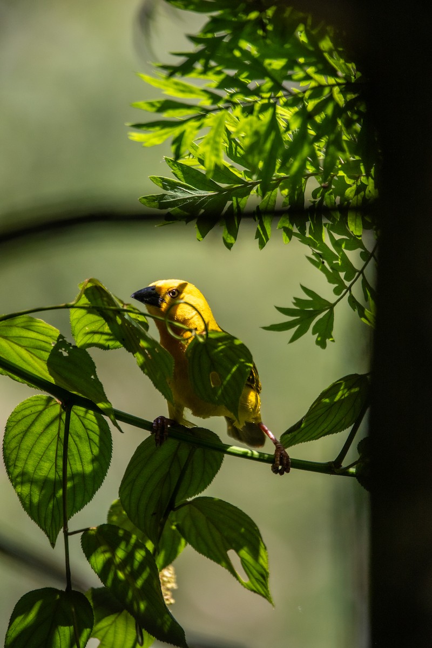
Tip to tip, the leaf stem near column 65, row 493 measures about eleven centimetres.
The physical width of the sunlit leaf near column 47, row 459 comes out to six centimetres.
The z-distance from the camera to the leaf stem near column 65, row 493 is fifty centimetres.
